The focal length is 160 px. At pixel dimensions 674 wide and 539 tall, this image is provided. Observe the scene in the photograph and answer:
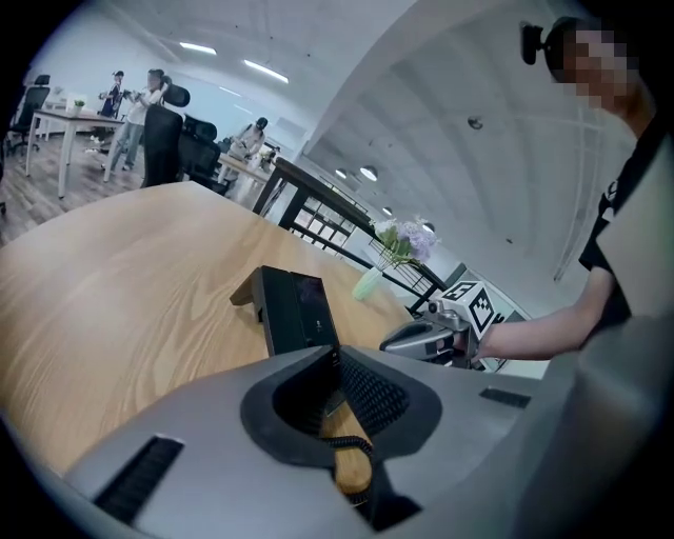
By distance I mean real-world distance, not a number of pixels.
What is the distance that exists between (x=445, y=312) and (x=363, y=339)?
21.0cm

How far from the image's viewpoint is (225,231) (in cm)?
37.7

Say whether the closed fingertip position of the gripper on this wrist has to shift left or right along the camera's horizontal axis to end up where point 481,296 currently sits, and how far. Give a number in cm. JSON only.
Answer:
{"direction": "right", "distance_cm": 21.1}

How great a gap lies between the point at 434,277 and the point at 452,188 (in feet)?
12.921

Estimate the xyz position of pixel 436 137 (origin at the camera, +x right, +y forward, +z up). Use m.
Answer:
(2.115, 2.455, 2.812)

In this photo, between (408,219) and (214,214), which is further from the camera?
(408,219)

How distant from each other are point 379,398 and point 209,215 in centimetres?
54.9

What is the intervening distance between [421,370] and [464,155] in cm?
434.4

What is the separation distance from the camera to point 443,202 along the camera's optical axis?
417.6cm

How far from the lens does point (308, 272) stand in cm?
48.6

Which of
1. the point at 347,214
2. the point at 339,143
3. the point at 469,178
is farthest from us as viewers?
the point at 339,143

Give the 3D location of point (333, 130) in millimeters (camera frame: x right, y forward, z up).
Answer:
(-92, 3748, 4071)

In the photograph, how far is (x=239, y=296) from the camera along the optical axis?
20.1cm

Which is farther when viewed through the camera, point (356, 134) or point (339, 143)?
point (339, 143)

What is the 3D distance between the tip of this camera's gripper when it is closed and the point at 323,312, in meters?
0.125

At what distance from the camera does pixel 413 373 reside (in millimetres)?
60

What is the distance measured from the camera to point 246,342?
19.2cm

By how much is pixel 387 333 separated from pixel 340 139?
215.30 inches

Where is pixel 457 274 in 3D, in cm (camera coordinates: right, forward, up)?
(477.9, 541.3, -17.2)

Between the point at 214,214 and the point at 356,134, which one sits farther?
the point at 356,134

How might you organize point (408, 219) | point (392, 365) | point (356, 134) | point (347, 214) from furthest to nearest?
1. point (408, 219)
2. point (356, 134)
3. point (347, 214)
4. point (392, 365)

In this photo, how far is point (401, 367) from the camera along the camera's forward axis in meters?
0.067

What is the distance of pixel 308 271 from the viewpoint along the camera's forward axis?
49.3 centimetres

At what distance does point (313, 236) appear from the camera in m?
0.804

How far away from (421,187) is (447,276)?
11.416ft

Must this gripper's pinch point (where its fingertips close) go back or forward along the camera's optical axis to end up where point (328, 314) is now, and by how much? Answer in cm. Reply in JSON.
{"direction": "forward", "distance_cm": 12.8}

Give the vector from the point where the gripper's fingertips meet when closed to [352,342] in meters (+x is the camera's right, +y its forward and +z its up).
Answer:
(0.027, 0.224, -0.108)
